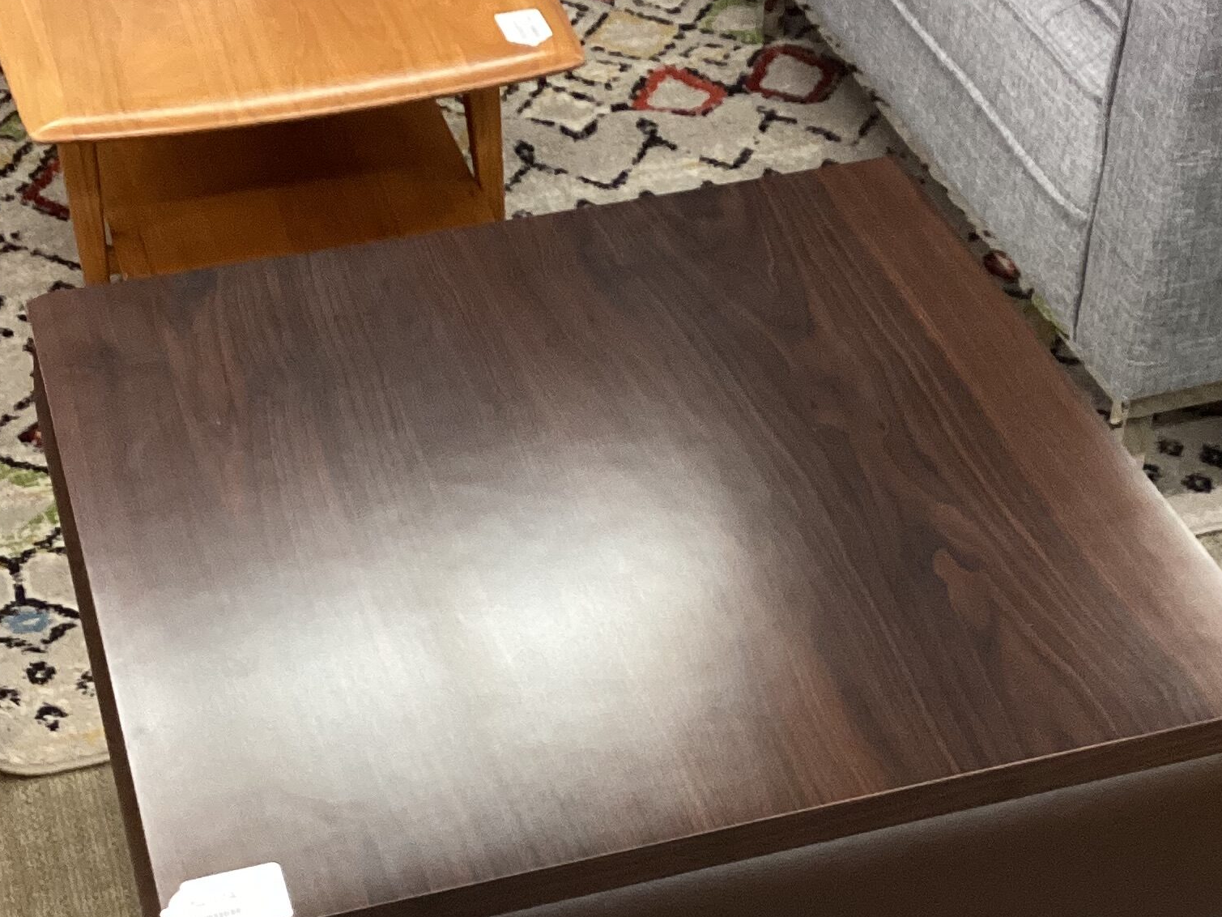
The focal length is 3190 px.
The dark wood coffee table at 636,668 has a depth from the camera of 5.7 feet.
The white price tag on coffee table at 229,902 has a depth from the camera of 5.3 feet.
Point 1002,121 has a depth from the camera of 8.4 feet.
Point 223,663 has a depth from the camera of 5.7 feet.
